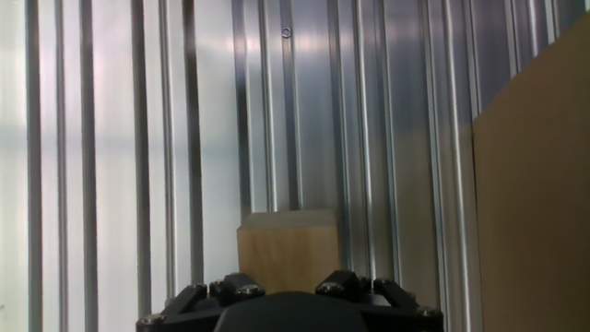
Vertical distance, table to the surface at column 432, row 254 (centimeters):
0.0
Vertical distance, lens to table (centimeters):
34.1
